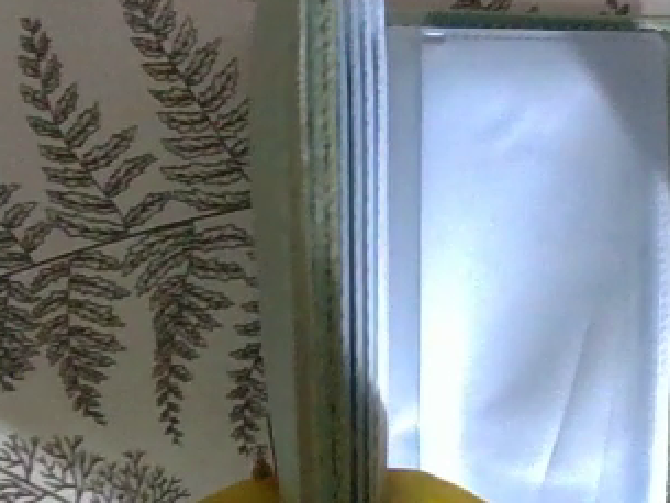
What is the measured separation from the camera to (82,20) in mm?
124

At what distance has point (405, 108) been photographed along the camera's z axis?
13.3cm

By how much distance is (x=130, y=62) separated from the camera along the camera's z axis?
0.128 m

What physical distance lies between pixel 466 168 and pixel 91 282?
6.2 centimetres

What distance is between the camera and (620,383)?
15.9 cm

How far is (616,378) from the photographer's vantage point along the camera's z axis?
15.8cm

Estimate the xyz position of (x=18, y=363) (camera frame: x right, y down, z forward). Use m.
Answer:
(-0.048, 0.017, 0.128)

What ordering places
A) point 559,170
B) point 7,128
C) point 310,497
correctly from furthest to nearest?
1. point 559,170
2. point 7,128
3. point 310,497

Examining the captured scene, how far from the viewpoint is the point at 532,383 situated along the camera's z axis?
151 mm

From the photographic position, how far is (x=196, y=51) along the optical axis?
0.431 feet

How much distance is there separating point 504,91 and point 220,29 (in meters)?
0.047

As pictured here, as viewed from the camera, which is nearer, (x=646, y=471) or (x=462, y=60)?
(x=462, y=60)

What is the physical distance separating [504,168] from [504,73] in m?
0.016

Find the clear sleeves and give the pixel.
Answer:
(370,233)

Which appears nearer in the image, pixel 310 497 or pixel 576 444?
pixel 310 497

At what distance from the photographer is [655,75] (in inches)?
6.11

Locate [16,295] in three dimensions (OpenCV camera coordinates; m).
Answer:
(-0.047, 0.006, 0.127)
